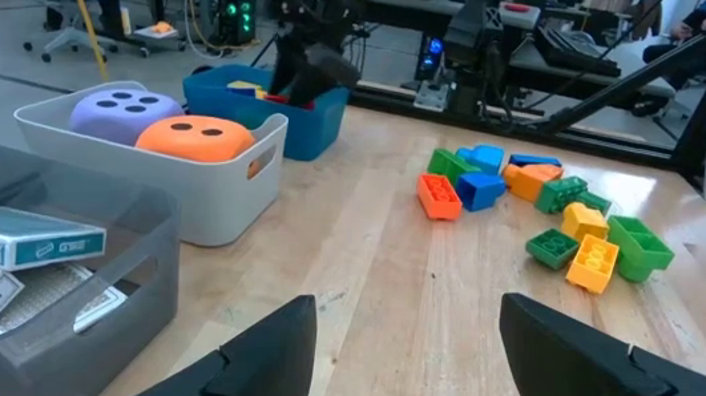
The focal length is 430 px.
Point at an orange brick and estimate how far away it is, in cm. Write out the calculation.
Position in the image: (592, 269)
Edges: (575, 257), (612, 272)
Span in pixels = sqrt((612 - 575)**2 + (272 - 257)**2) = 40 px
True span ~ 3.4 cm
Depth = focal length * true span / span in pixels = 430 * 3.4 / 40 = 36.5 cm
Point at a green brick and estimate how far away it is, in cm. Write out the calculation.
Position in the image: (553, 247)
Edges: (534, 238), (572, 259)
Span in pixels = sqrt((572 - 534)**2 + (259 - 238)**2) = 43 px
True span ~ 4.0 cm
Depth = focal length * true span / span in pixels = 430 * 4.0 / 43 = 40.0 cm
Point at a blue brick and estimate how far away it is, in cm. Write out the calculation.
Position in the image: (479, 189)
Edges: (456, 192), (504, 192)
Span in pixels = 504 - 456 = 48 px
True span ~ 5.6 cm
Depth = focal length * true span / span in pixels = 430 * 5.6 / 48 = 50.2 cm
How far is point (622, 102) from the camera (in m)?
0.81
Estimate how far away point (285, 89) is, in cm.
52.4
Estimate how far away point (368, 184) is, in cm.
51.0
